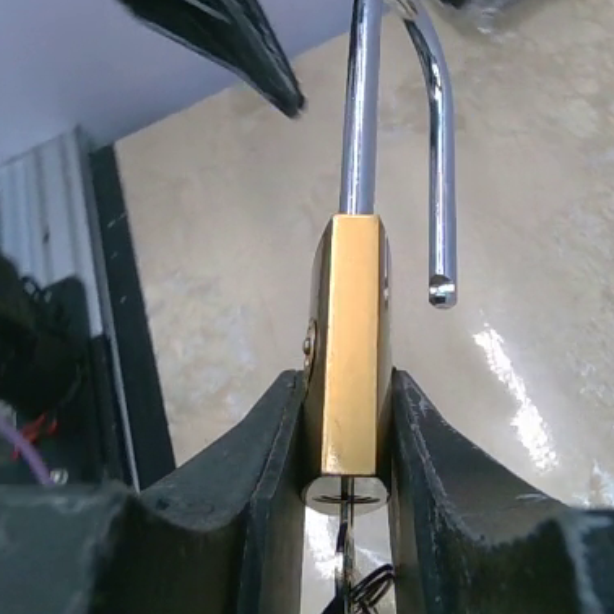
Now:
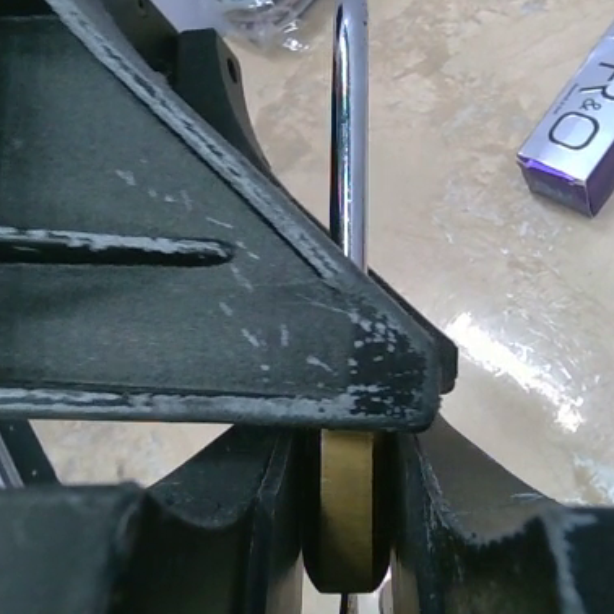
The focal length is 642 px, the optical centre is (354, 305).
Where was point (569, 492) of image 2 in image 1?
[579, 492]
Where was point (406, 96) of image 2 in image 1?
[568, 117]
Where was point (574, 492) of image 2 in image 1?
[583, 494]
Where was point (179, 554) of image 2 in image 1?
on the gripper
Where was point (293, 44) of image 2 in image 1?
[486, 30]
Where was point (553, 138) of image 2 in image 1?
out of view
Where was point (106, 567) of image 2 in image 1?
on the gripper
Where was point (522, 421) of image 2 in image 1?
[563, 421]
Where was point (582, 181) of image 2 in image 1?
out of view
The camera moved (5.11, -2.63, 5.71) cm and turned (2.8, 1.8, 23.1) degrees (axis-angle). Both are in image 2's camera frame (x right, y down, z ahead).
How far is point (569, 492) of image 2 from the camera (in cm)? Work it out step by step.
Match in image 1: (579, 492)
Lens distortion: small
Corrected for the turn = (579, 492) rotated by (-2.8, -1.8, -23.1) degrees = (621, 423)
Parallax in y = 423 - 492 = -69 px
Pixels from centre = 423 - 305 = 118 px
Depth = (focal length * move down - pixels from centre * move ahead) / parallax = (642 * (-2.63) - 118 * 5.71) / (-69) = (-1688.46 - 673.78) / (-69) = -2362.24 / (-69) = 34.2 cm
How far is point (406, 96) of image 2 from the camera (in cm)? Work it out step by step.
Match in image 1: (568, 117)
Lens distortion: small
Corrected for the turn = (568, 117) rotated by (-2.8, -1.8, -23.1) degrees = (461, 88)
Parallax in x = 461 - 406 = 55 px
Pixels from centre = 461 - 354 = 107 px
Depth = (focal length * move right - pixels from centre * move ahead) / parallax = (642 * 5.11 - 107 * 5.71) / 55 = (3280.62 - 610.97) / 55 = 2669.65 / 55 = 48.5 cm
